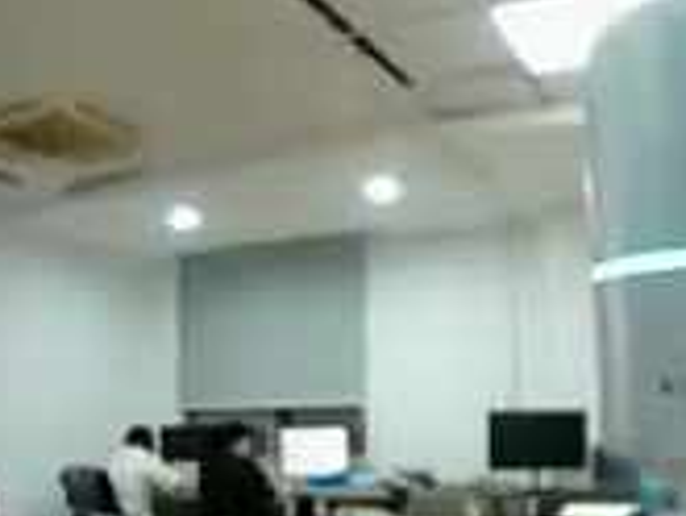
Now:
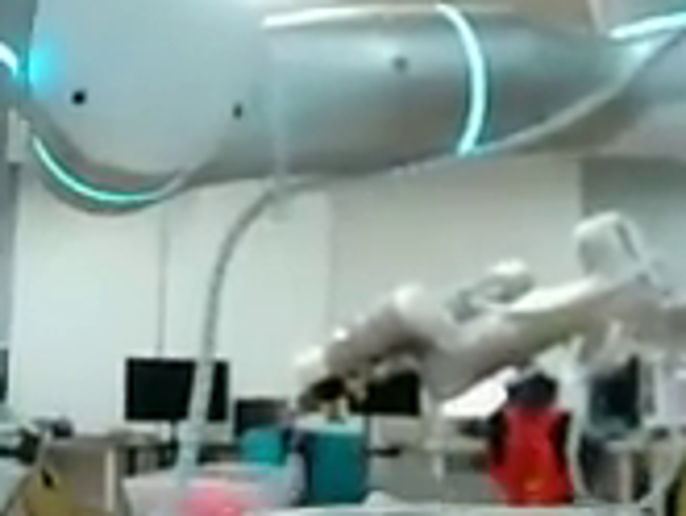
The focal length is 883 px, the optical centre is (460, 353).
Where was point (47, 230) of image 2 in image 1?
[397, 293]
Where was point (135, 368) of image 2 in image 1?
[497, 420]
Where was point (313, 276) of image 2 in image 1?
hidden
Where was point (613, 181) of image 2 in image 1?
out of view
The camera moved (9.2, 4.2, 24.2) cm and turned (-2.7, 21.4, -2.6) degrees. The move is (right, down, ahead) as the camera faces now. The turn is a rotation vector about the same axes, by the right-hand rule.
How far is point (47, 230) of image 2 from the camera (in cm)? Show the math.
In image 1: (397, 293)
Lens distortion: too large to triangulate
Depth by eye ≈ 472.5 cm
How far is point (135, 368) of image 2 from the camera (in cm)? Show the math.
In image 1: (497, 420)
Lens distortion: too large to triangulate
Depth by eye ≈ 413.1 cm
